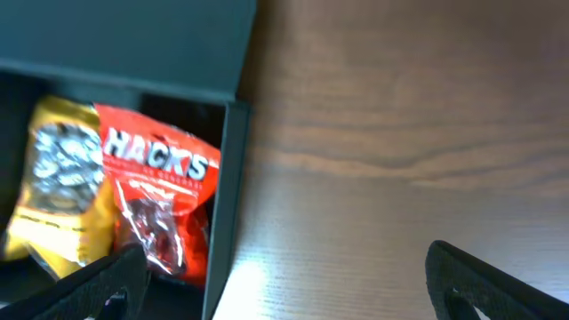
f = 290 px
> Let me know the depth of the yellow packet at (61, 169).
Around 25.0 cm.
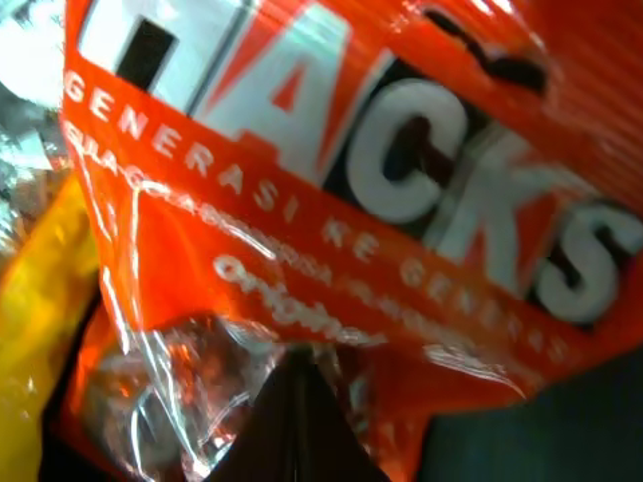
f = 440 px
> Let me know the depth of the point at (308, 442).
Around 6.4 cm.
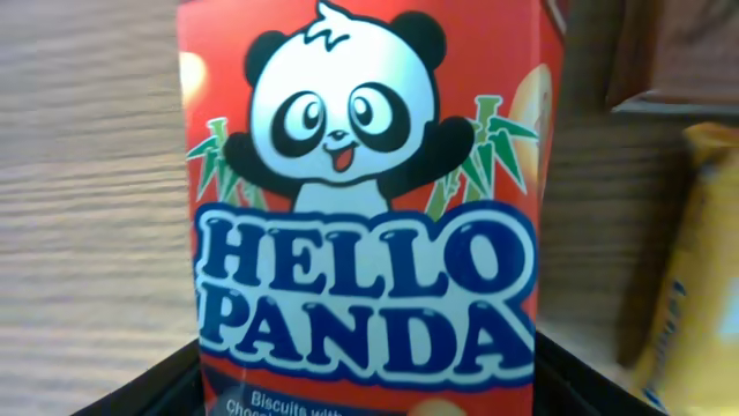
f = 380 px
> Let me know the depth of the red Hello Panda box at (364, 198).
Around 6.3 cm.
